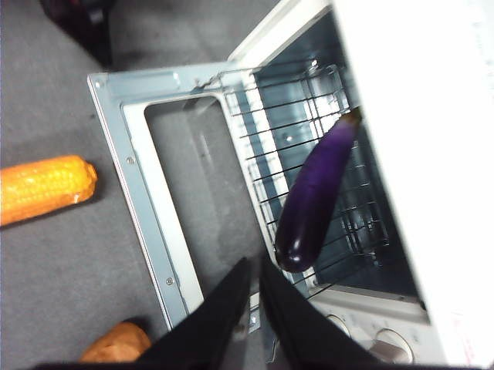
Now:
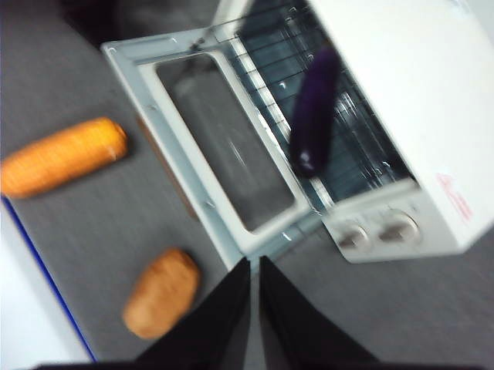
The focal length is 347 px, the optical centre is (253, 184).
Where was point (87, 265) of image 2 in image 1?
[19, 331]
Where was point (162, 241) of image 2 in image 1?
[116, 308]
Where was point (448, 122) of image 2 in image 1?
[466, 247]
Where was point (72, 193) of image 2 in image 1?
[15, 238]
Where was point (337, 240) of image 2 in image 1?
hidden
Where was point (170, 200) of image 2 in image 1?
[136, 257]
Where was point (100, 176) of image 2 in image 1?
[55, 220]
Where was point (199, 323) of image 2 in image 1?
on the gripper
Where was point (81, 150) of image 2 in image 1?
[37, 193]
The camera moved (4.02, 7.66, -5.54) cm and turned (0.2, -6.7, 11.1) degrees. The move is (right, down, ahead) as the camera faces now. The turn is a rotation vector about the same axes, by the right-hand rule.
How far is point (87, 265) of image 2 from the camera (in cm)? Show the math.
In image 1: (19, 331)
Lens distortion: small
Corrected for the turn = (19, 331) rotated by (-0.2, 6.7, -11.1) degrees = (103, 359)
Parallax in y = 359 − 265 = 94 px
Pixels from centre = 359 − 184 = 175 px
Depth = (focal length × move down − pixels from centre × move ahead) / parallax = (347 × 7.66 − 175 × (-5.54)) / 94 = (2658.02 − (-969.5)) / 94 = 3627.52 / 94 = 38.6 cm
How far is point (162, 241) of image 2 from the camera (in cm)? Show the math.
In image 1: (116, 308)
Lens distortion: small
Corrected for the turn = (116, 308) rotated by (-0.2, 6.7, -11.1) degrees = (186, 325)
Parallax in y = 325 − 241 = 84 px
Pixels from centre = 325 − 184 = 141 px
Depth = (focal length × move down − pixels from centre × move ahead) / parallax = (347 × 7.66 − 141 × (-5.54)) / 84 = (2658.02 − (-781.14)) / 84 = 3439.16 / 84 = 40.9 cm
